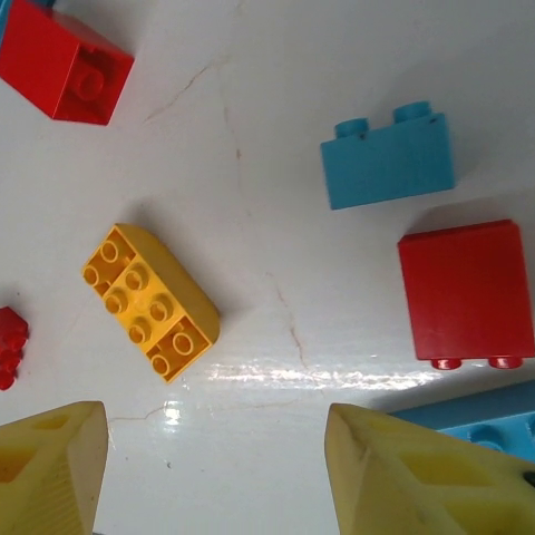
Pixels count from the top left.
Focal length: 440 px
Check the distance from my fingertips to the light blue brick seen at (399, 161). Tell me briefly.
About 8.0 cm from the light blue brick seen at (399, 161).
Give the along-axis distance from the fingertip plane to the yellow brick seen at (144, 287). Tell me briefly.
8.5 cm.
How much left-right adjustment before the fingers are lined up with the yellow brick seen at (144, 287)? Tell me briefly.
2.9 cm to the left, approximately.
